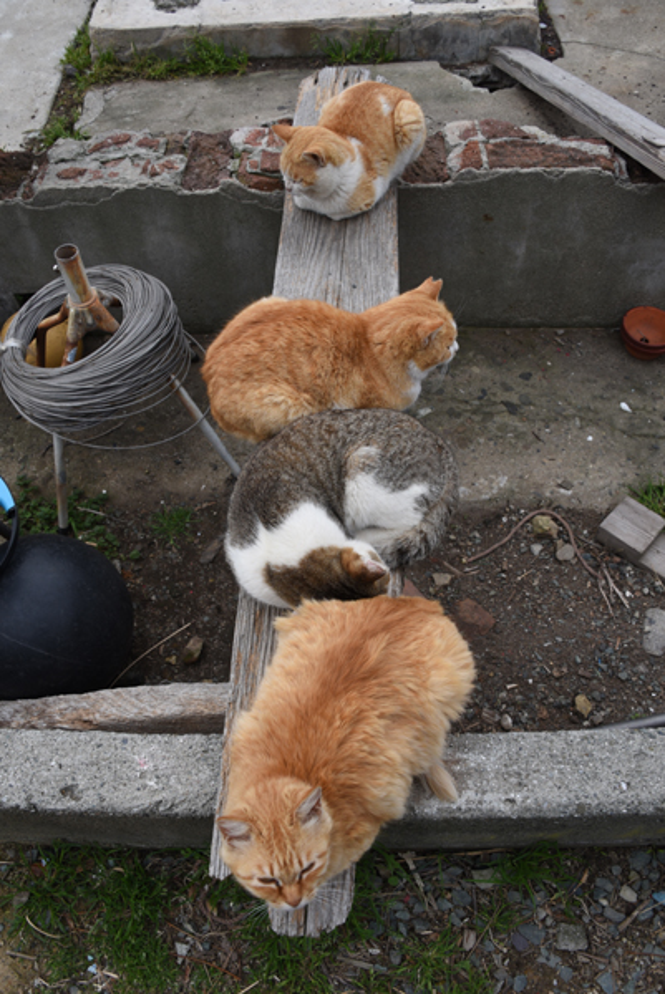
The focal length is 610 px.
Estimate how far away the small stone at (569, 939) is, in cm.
211.3
